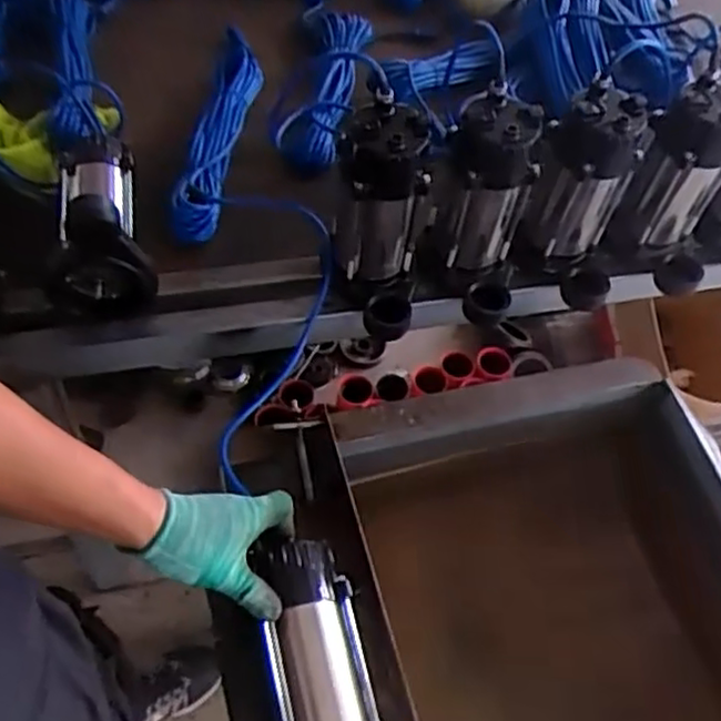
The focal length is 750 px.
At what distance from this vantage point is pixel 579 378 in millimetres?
918

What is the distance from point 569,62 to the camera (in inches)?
45.63

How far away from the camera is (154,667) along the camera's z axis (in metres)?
1.36

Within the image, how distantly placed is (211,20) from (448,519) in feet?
2.61

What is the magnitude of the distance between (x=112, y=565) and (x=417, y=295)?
2.855 ft

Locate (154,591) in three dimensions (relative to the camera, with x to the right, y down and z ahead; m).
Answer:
(-0.391, 0.439, 1.427)

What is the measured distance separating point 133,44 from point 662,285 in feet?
2.67

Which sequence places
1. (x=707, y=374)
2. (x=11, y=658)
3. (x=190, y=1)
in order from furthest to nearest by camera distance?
(x=707, y=374), (x=190, y=1), (x=11, y=658)

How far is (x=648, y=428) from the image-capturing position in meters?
0.93

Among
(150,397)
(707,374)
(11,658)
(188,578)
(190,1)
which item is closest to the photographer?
(11,658)

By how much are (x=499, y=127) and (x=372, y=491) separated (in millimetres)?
479

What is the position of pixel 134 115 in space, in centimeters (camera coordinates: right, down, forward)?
(-30.1, -32.7, 100.3)

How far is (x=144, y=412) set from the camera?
1.66 metres

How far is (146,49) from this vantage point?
42.09 inches

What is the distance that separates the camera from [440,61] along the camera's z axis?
1.14 meters

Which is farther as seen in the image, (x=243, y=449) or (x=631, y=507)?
(x=631, y=507)

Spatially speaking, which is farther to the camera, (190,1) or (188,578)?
(190,1)

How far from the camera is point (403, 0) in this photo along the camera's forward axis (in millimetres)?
1303

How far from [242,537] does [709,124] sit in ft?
2.24

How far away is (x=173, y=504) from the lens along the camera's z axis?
588 millimetres

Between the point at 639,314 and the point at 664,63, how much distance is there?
84.4 centimetres

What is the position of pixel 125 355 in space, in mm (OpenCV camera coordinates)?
(-269, -6, 862)
